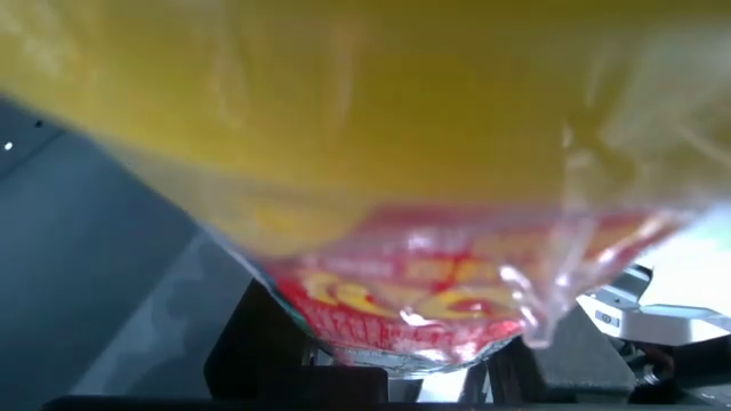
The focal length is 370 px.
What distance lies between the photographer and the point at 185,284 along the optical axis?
248 millimetres

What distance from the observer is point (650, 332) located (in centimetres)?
39.9

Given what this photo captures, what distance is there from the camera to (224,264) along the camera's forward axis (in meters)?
0.26

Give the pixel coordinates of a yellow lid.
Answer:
[342, 103]

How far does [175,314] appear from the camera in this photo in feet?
0.77

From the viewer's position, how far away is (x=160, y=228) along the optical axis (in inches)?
10.31

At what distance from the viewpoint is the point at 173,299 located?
0.24 m

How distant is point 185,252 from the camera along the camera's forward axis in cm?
25.9

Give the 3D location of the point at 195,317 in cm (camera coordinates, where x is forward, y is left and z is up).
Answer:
(23.8, 10.8, -6.9)

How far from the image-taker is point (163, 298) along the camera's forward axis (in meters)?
0.24

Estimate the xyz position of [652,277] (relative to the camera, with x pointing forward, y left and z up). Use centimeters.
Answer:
(43.3, -33.8, -7.9)
